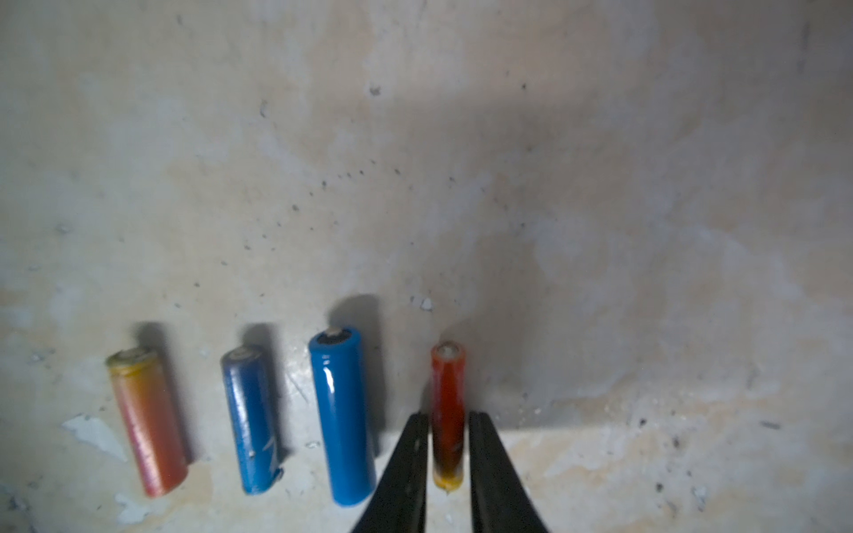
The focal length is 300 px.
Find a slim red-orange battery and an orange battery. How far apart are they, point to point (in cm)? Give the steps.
Slim red-orange battery: pixel (447, 383), depth: about 8.5 cm
Orange battery: pixel (147, 419), depth: about 8.4 cm
Difference across the image: about 8.6 cm
Depth difference = 8.5 - 8.4 = 0.1 cm
Distance = sqrt(difference across the image^2 + depth difference^2) = sqrt(8.6^2 + 0.1^2) = 8.6 cm
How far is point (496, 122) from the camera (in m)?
0.079
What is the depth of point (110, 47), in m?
0.072
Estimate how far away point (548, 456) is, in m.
0.103
